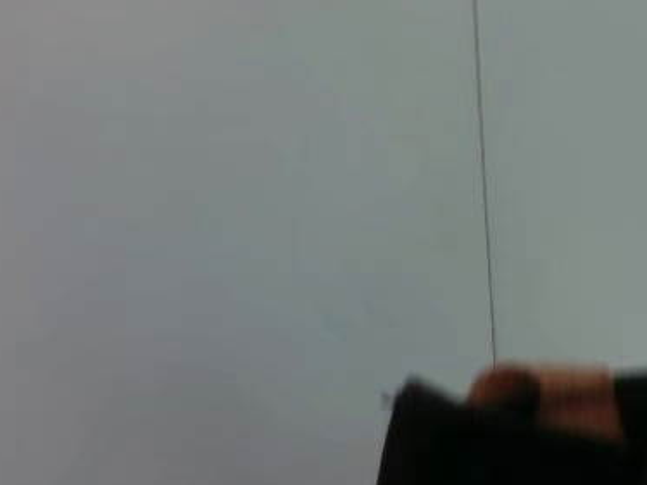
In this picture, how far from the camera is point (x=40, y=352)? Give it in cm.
40.4

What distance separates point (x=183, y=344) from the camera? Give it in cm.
44.6

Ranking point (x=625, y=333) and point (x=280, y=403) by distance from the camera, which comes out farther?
point (x=625, y=333)

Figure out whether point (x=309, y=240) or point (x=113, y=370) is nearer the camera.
point (x=113, y=370)

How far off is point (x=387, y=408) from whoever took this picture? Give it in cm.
53.0

